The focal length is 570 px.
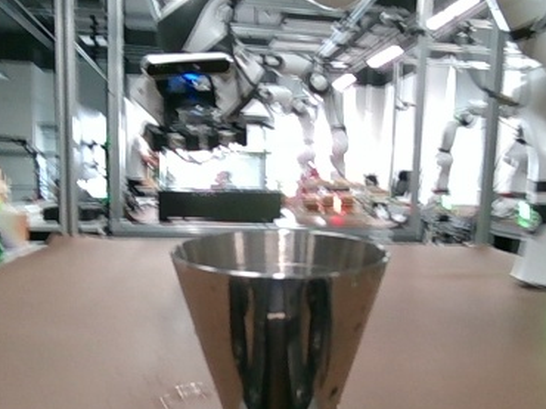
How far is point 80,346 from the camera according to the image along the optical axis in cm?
58.3

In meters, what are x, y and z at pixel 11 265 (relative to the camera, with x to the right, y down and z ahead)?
(-0.490, 0.116, 1.104)

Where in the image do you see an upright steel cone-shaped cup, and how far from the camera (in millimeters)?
[278, 337], 106 millimeters

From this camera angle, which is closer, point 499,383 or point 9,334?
point 499,383

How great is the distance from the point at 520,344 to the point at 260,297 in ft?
1.940

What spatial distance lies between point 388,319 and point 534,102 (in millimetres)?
519

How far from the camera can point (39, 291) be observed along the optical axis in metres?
0.854

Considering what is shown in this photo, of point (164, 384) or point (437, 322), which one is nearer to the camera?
point (164, 384)

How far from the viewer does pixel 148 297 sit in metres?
0.829

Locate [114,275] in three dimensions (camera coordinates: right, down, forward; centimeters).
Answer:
(-27.5, 12.5, 101.2)

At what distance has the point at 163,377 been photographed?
0.494 metres

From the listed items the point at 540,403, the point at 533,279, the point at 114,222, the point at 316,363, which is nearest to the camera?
the point at 316,363

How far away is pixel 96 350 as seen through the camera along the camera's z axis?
1.876 feet

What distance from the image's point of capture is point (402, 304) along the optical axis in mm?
815

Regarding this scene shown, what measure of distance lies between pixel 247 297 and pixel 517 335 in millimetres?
636

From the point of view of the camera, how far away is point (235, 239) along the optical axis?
0.474 feet

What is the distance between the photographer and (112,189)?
225.3 cm

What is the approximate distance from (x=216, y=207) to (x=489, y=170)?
104.0cm
